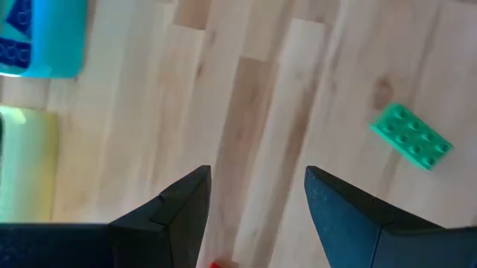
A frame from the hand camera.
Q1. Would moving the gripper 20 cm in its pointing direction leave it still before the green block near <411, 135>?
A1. nope

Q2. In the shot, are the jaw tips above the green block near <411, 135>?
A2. nope

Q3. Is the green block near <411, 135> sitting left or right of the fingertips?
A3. right

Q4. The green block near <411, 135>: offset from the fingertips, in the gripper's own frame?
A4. right by 15.0 cm, down by 2.1 cm and forward by 11.5 cm

